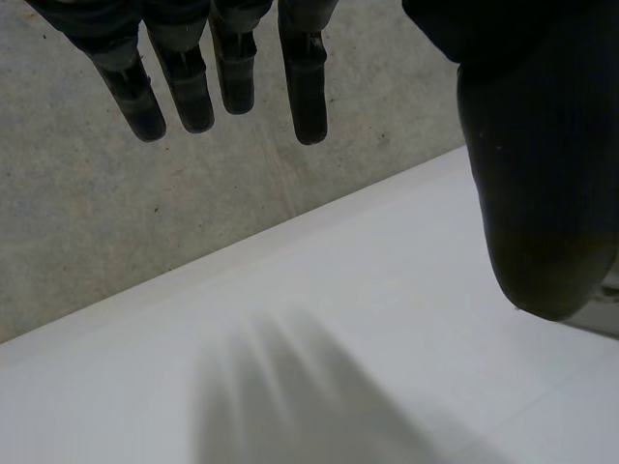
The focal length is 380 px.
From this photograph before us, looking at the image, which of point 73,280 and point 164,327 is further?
point 73,280

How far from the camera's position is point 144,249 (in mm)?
597

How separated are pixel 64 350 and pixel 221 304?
0.634 ft

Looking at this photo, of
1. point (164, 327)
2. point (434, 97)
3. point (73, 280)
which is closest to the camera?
point (164, 327)

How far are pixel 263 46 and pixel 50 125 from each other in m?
0.34

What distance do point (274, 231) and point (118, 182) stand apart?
248 millimetres

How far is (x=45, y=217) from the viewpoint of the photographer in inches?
21.57

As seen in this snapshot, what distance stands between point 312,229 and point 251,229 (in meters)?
0.12

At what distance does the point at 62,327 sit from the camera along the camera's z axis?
51.2 cm

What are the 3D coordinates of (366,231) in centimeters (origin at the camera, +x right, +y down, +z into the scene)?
(7.7, -0.5, 52.3)

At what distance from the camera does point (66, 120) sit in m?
0.54

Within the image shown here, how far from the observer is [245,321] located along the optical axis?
1.287 ft

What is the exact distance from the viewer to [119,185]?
57.2 centimetres

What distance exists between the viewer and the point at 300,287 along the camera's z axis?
1.403ft

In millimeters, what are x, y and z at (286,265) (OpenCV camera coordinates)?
(-30, 39, 487)

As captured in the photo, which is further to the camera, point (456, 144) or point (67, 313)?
point (456, 144)

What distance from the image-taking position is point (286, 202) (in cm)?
66.1

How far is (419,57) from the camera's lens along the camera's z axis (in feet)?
2.31

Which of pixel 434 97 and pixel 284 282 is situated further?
pixel 434 97

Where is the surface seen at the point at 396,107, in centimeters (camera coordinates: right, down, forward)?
(15.9, -23.7, 70.4)

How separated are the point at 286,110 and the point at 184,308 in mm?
368

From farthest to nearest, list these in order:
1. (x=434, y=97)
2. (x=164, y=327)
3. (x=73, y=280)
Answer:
(x=434, y=97) → (x=73, y=280) → (x=164, y=327)

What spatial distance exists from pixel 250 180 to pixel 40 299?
36.4 centimetres
